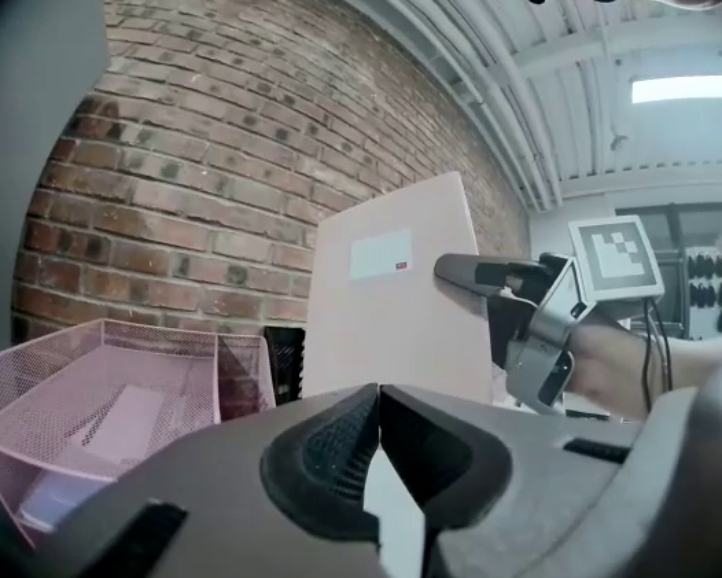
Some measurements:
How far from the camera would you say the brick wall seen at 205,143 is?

31.9cm

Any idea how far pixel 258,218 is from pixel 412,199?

32.4cm

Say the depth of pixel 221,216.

35.7cm

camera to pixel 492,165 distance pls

131.0cm

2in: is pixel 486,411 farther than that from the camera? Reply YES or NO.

YES

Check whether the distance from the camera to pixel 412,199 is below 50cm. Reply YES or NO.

YES

